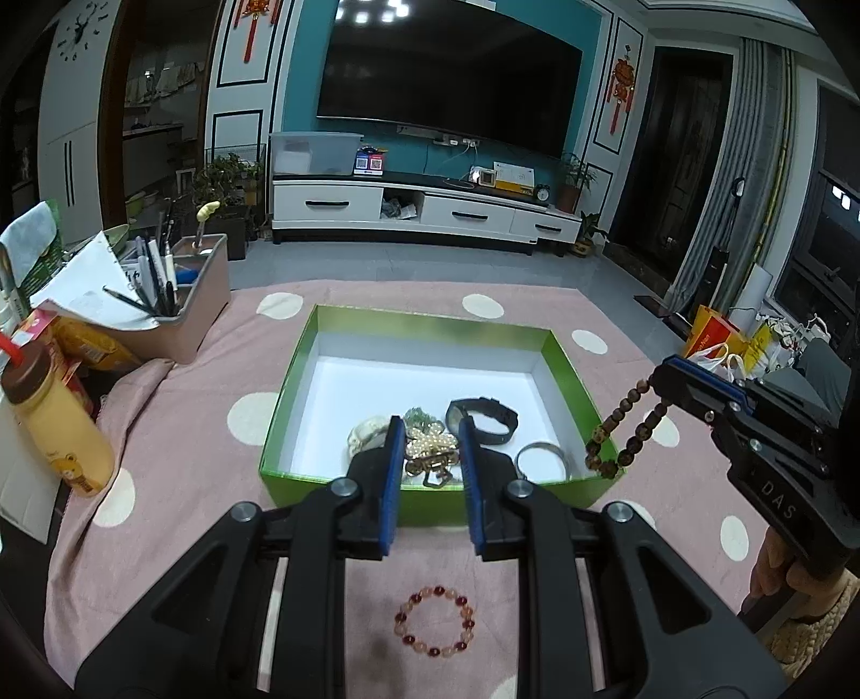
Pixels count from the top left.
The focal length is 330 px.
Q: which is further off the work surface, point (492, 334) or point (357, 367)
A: Point (492, 334) is higher.
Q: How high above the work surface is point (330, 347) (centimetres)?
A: Its height is 1.6 centimetres.
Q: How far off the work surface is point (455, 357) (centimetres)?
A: It's 1.8 centimetres up.
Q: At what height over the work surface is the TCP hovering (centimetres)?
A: The tips are 15.8 centimetres up.
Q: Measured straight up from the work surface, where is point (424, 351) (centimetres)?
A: Its height is 2.4 centimetres.
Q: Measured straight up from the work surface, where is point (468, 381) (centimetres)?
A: Its height is 0.0 centimetres.
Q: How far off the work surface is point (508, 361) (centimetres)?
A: It's 2.0 centimetres up.
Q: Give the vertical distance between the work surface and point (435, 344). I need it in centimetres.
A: Its height is 3.5 centimetres.
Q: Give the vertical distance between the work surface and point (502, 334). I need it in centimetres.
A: Its height is 5.8 centimetres.
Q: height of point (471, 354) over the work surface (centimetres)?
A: Its height is 2.5 centimetres.
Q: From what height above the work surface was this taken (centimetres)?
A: It's 26.3 centimetres up.
